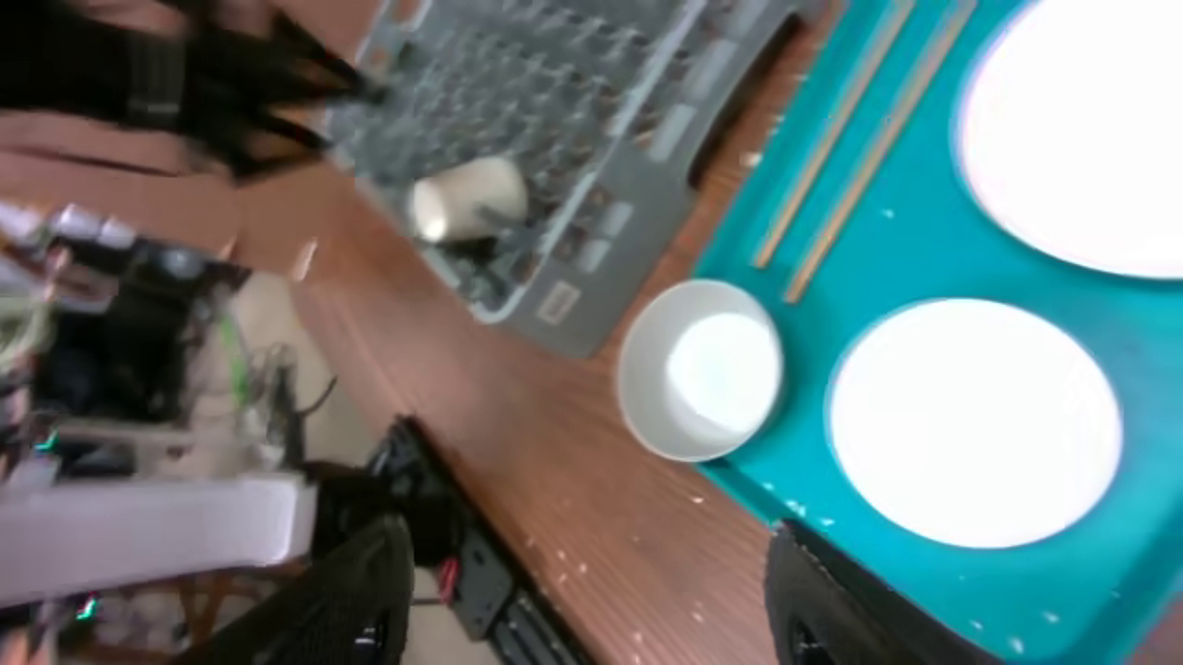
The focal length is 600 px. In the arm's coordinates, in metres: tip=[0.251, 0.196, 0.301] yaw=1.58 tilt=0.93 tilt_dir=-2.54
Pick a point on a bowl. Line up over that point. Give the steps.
Bowl: at (699, 370)
Spot straight below the gripper: (904, 526)
Offset right in the image ≈ -0.130 m
Offset up in the image ≈ 0.105 m
Image right, in the arm's axes = (cos(yaw), sin(yaw)) = (cos(1.58), sin(1.58)) = (-0.009, 1.000)
Image up, in the arm's axes = (-sin(yaw), cos(yaw)) = (-1.000, -0.009)
Move = offset right · image right + offset up · image up = -0.130 · (-0.009, 1.000) + 0.105 · (-1.000, -0.009) = (-0.104, -0.131) m
Target = tip + move = (0.251, 0.196) + (-0.104, -0.131) = (0.147, 0.065) m
Distance to move = √((-0.104)² + (-0.131)²) = 0.167 m
Lined up before moving (within 0.02 m)? 0.167 ≥ 0.02, so no
